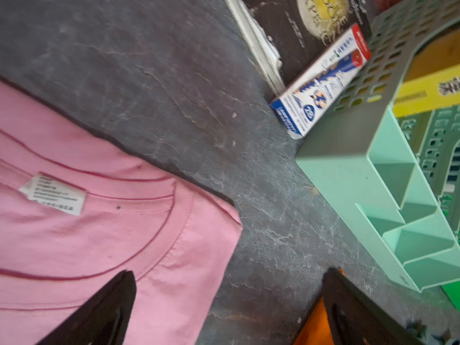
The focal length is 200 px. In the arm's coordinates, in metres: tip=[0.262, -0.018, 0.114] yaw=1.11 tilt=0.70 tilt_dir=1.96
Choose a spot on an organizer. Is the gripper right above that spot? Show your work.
Organizer: pixel (356, 159)
Where the gripper would land: (177, 230)
Offset right in the picture ≈ 0.156 m
Offset up in the picture ≈ 0.059 m
Picture right, in the arm's axes = (cos(yaw), sin(yaw)) = (cos(1.11), sin(1.11)) = (0.445, 0.896)
Picture up, in the arm's axes = (-sin(yaw), cos(yaw)) = (-0.896, 0.445)
Move = offset right × picture right + offset up × picture up = 0.156 × (0.445, 0.896) + 0.059 × (-0.896, 0.445) = (0.017, 0.166) m
New position = tip + move = (0.262, -0.018) + (0.017, 0.166) = (0.279, 0.148) m
Distance to move = √(0.017² + 0.166²) = 0.167 m
Lined up (within 0.02 m)? 0.167 ≥ 0.02, so no
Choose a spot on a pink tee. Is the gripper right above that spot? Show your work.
Pink tee: pixel (31, 258)
Where the gripper would land: (177, 230)
Offset right in the picture ≈ -0.097 m
Offset up in the picture ≈ -0.006 m
Picture right, in the arm's axes = (cos(yaw), sin(yaw)) = (cos(1.11), sin(1.11)) = (0.445, 0.896)
Picture up, in the arm's axes = (-sin(yaw), cos(yaw)) = (-0.896, 0.445)
Move = offset right × picture right + offset up × picture up = -0.097 × (0.445, 0.896) + (-0.006) × (-0.896, 0.445) = (-0.038, -0.090) m
New position = tip + move = (0.262, -0.018) + (-0.038, -0.090) = (0.224, -0.108) m
Distance to move = √((-0.038)² + (-0.090)²) = 0.098 m
Lined up (within 0.02 m)? 0.098 ≥ 0.02, so no
